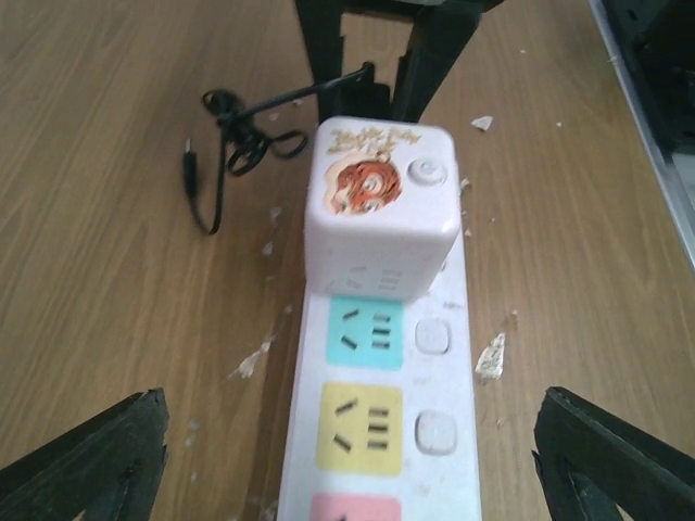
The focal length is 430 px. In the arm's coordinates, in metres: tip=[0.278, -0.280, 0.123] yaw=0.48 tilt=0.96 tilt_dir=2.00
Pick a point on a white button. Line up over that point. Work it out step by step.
White button: pixel (436, 428)
Spot straight below the gripper: (333, 453)
Error right in the image ~ 0.041 m
Error up in the image ~ 0.009 m
Image right, in the arm's axes = (cos(yaw), sin(yaw)) = (cos(0.48), sin(0.48)) = (0.887, 0.462)
Image up, in the arm's axes = (-sin(yaw), cos(yaw)) = (-0.462, 0.887)
Move = error right * image right + error up * image up = 0.041 * (0.887, 0.462) + 0.009 * (-0.462, 0.887) = (0.032, 0.027) m
New position = tip + move = (0.278, -0.280) + (0.032, 0.027) = (0.310, -0.253) m
Distance to move = sqrt(0.032**2 + 0.027**2) = 0.042 m
Lined up to begin with (within 0.02 m)? 0.042 >= 0.02, so no
